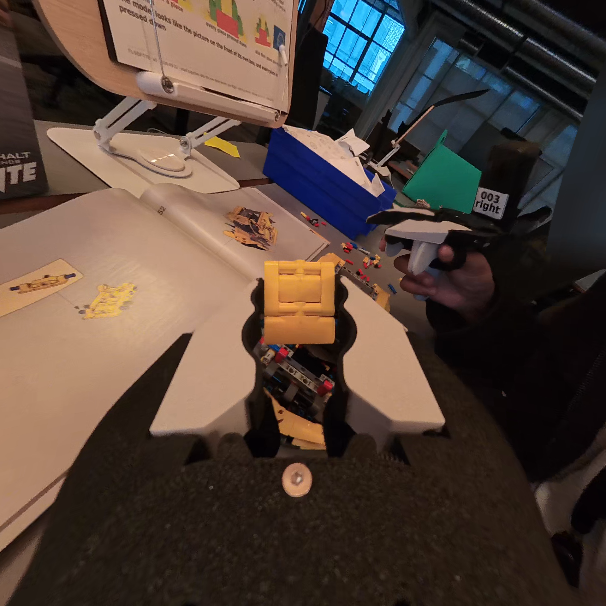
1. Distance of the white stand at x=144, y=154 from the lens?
Roughly 0.38 m.
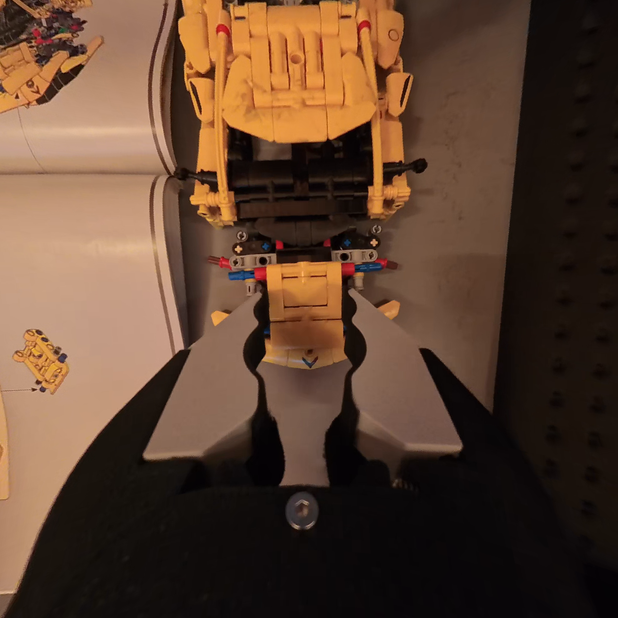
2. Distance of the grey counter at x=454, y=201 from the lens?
Roughly 0.20 m.
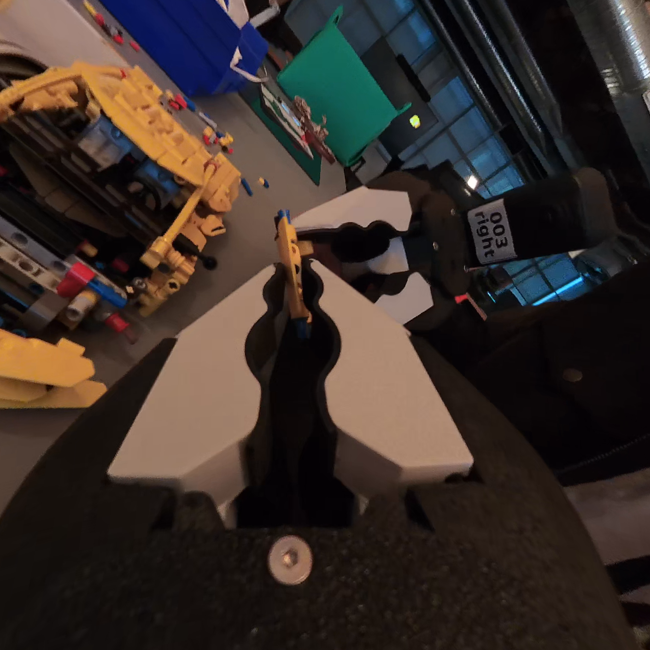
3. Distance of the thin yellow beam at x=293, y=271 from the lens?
Roughly 0.14 m.
